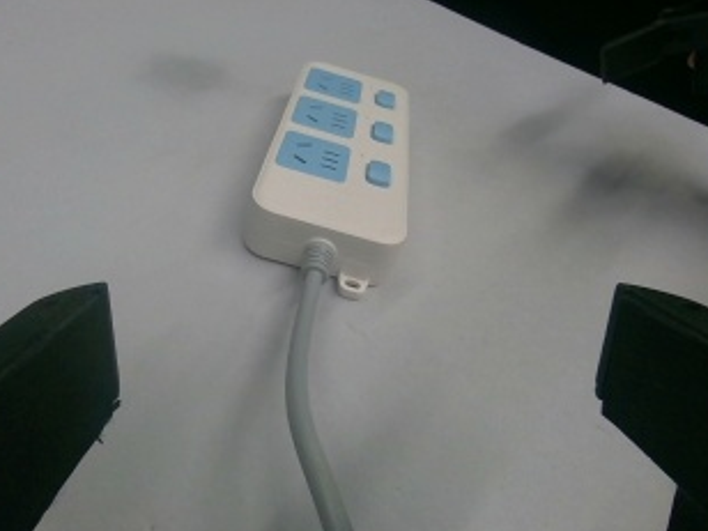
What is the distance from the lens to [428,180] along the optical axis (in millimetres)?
314

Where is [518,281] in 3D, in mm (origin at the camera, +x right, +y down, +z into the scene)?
(85, 8, 267)

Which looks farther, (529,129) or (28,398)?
(529,129)

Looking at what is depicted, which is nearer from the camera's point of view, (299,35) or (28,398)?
(28,398)

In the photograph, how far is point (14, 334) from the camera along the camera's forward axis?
65 mm

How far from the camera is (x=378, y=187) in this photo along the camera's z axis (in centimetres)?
24.1

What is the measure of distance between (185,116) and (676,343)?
28.7 centimetres

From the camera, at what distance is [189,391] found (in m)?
0.173

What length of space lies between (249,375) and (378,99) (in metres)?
0.193

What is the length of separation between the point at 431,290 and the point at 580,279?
9.6 cm

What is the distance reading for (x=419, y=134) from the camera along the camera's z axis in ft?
1.156

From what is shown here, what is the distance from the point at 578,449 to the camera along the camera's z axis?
204 mm

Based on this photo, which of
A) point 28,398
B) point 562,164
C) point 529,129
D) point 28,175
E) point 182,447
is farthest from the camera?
point 529,129

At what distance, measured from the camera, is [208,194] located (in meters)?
0.249

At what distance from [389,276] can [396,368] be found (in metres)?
0.052

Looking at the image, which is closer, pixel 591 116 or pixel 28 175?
pixel 28 175

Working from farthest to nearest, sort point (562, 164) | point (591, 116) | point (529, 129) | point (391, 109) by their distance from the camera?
point (591, 116) > point (529, 129) > point (562, 164) > point (391, 109)

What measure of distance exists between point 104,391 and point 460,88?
1.346 ft

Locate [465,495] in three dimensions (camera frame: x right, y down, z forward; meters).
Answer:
(0.038, 0.080, 0.176)

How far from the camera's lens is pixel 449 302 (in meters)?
0.242

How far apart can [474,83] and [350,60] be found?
4.44 inches

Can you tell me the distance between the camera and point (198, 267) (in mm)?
214

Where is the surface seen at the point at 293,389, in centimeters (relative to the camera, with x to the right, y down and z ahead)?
(-2.1, 4.1, 16.5)
